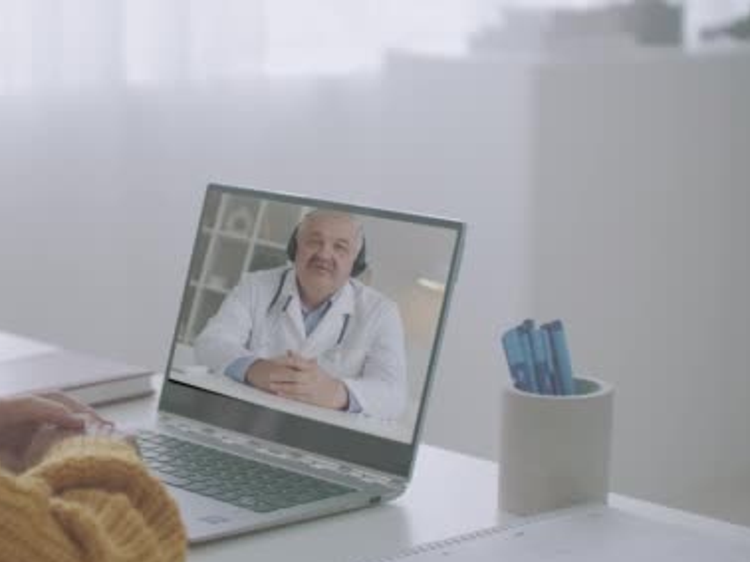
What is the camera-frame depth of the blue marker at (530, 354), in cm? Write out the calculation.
Edge pixels: (523, 320), (540, 391)
Physical size across the view ~ 6.4 cm
Apparent size = sqrt((540 - 523)**2 + (391 - 320)**2) = 73 px
Focal length ~ 1650 px
Depth = focal length * physical size / apparent size = 1650 * 6.4 / 73 = 144.7 cm
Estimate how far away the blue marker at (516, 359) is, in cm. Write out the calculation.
Edge pixels: (508, 328), (524, 391)
Physical size across the view ~ 5.7 cm
Apparent size = sqrt((524 - 508)**2 + (391 - 328)**2) = 65 px
Depth = focal length * physical size / apparent size = 1650 * 5.7 / 65 = 144.7 cm
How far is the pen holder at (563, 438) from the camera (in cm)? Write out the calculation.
Edge pixels: (577, 377), (576, 505)
Physical size across the view ~ 11.3 cm
Apparent size = sqrt((577 - 576)**2 + (505 - 377)**2) = 128 px
Depth = focal length * physical size / apparent size = 1650 * 11.3 / 128 = 145.7 cm
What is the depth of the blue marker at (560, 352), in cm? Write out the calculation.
Edge pixels: (552, 320), (566, 395)
Physical size across the view ~ 6.7 cm
Apparent size = sqrt((566 - 552)**2 + (395 - 320)**2) = 76 px
Depth = focal length * physical size / apparent size = 1650 * 6.7 / 76 = 145.5 cm
